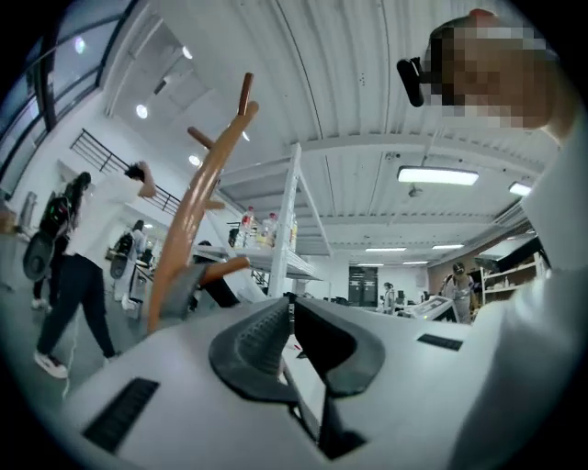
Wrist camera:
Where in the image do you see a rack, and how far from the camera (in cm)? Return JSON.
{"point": [197, 207], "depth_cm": 16}
